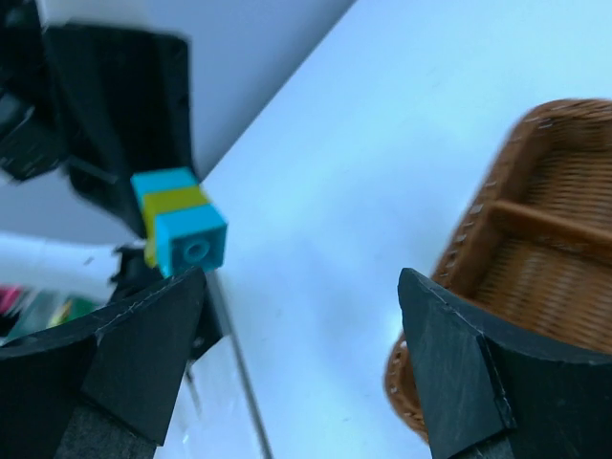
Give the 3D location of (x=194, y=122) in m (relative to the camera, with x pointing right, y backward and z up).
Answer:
(-0.233, -0.733, 0.205)

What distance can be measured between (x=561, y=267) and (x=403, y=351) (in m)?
0.150

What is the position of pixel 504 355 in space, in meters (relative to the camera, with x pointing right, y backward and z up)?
(0.034, -0.066, -0.022)

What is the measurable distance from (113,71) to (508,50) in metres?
0.413

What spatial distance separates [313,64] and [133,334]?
2.203ft

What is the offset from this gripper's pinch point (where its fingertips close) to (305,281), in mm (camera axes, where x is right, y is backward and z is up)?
(-5, -349, -53)

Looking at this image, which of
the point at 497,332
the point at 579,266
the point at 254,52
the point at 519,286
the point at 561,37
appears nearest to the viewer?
the point at 497,332

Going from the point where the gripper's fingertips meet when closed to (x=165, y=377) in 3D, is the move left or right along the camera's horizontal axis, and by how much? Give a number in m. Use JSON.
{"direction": "left", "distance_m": 0.039}

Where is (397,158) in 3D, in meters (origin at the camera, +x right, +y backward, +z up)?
(0.106, -0.475, 0.088)

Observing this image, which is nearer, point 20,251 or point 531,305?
point 531,305

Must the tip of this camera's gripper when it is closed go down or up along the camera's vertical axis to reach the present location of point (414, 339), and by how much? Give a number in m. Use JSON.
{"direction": "down", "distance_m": 0.018}

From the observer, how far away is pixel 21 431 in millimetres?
61

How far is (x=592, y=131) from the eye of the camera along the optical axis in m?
0.301

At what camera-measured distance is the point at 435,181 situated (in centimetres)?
42.7

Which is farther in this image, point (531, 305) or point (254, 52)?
point (254, 52)

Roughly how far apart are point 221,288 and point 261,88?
1.315 feet

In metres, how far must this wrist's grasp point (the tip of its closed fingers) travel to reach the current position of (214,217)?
0.072

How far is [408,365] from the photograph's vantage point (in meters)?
0.315

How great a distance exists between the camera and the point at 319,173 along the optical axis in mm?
559

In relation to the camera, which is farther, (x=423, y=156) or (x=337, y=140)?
(x=337, y=140)

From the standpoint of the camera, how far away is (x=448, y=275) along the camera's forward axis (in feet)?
1.033

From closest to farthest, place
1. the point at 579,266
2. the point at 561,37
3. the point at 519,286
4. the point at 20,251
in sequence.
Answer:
the point at 579,266
the point at 519,286
the point at 561,37
the point at 20,251

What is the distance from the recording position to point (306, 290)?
492 millimetres

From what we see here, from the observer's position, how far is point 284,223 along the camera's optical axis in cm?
56.8

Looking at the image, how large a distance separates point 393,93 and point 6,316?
57.40 inches

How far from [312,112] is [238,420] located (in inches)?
18.70

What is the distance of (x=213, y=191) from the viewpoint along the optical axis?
741 millimetres
